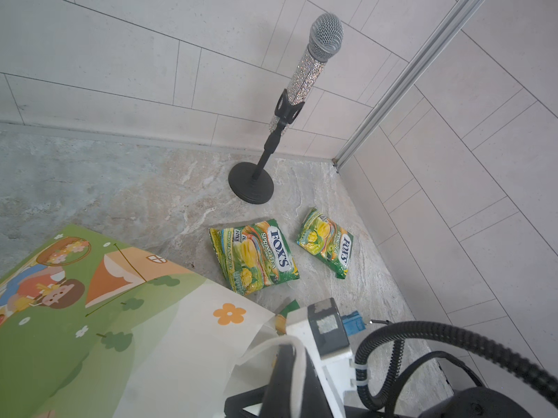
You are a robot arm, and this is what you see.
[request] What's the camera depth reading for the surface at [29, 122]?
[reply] About 432 mm.
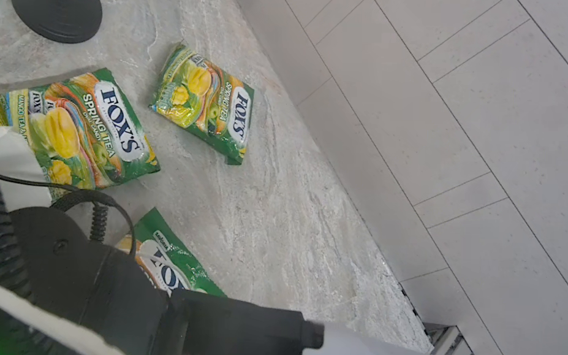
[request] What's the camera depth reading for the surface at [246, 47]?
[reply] About 665 mm.
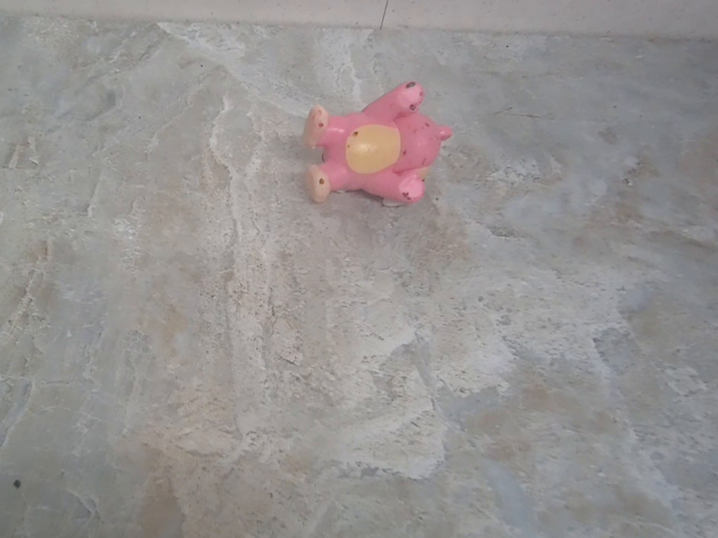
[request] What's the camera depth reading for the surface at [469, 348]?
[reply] About 211 mm.
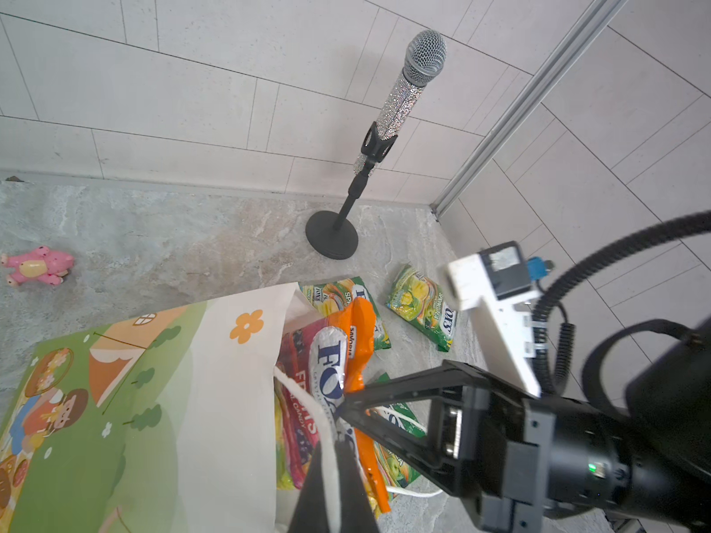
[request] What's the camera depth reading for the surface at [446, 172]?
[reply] About 800 mm.
